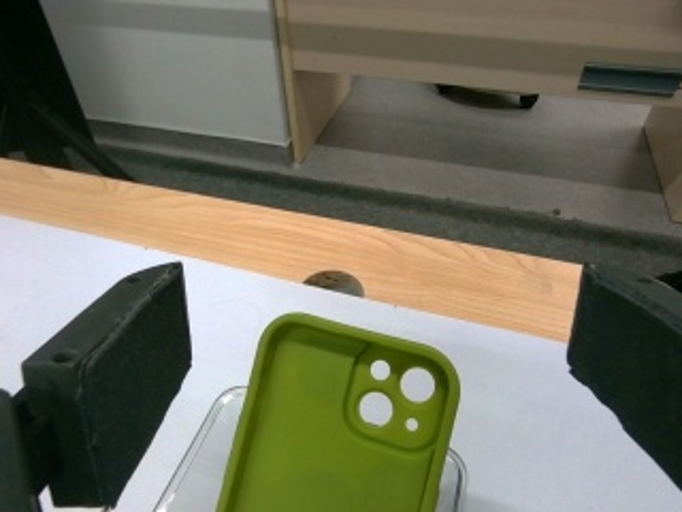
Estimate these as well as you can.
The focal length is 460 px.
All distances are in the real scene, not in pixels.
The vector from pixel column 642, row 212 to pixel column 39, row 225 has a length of 1.52 metres.
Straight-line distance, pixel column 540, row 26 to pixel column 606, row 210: 0.60 metres.
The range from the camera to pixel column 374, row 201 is 1.44 metres.
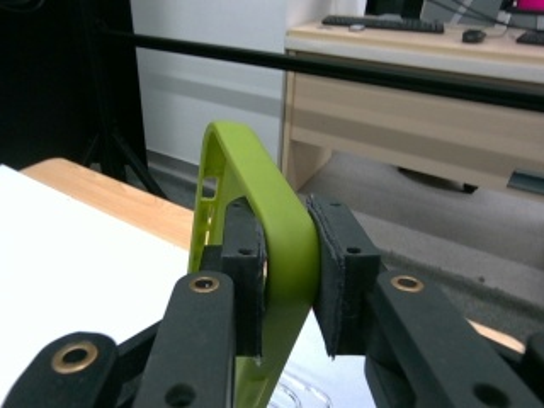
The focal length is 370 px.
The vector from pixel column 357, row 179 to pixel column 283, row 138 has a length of 0.61 metres.
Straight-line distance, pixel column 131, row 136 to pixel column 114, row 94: 0.19 metres.
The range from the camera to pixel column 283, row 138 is 1.52 metres.
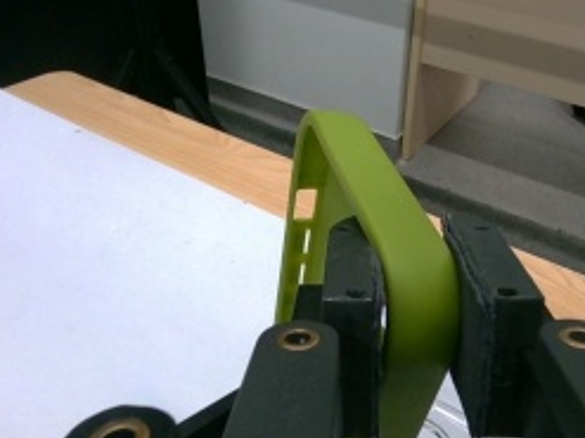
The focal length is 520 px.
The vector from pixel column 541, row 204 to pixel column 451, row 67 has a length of 0.48 metres.
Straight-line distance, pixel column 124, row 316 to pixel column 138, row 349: 0.03 metres.
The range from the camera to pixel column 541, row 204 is 1.42 metres.
